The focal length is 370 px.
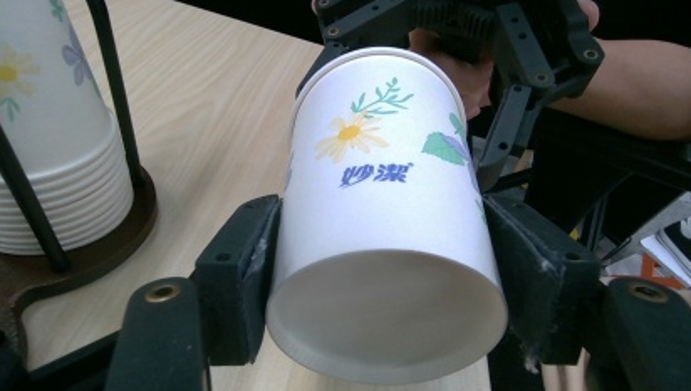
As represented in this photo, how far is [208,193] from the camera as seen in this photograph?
0.816ft

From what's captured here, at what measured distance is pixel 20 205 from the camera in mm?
141

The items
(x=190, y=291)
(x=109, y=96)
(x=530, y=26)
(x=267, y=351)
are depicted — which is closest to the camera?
(x=190, y=291)

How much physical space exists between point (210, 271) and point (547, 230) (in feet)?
0.228

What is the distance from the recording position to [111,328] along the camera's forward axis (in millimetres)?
173

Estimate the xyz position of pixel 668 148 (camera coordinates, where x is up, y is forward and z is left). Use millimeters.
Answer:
(45, 348, -311)

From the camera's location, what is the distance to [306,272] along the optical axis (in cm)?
7.0

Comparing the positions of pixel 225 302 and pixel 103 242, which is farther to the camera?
pixel 103 242

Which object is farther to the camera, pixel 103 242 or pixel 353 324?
pixel 103 242

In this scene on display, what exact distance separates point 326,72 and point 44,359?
17.2cm

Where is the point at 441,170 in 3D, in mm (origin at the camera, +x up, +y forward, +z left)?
(6, 82, -22)

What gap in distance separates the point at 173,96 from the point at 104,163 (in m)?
0.163

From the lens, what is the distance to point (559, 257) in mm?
67

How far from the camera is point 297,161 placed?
0.095 metres

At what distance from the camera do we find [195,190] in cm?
24.8

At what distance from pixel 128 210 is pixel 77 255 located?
0.035m

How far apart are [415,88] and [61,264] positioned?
0.593ft

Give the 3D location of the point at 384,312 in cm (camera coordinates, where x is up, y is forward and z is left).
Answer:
(-2.5, 7.7, -0.8)

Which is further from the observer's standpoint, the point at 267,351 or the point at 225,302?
the point at 267,351

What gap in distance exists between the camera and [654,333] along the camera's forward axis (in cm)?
5.3

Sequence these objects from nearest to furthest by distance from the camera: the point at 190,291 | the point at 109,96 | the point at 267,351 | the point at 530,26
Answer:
the point at 190,291, the point at 530,26, the point at 267,351, the point at 109,96

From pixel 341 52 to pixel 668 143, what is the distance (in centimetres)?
36.7

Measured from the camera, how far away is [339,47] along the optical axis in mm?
166
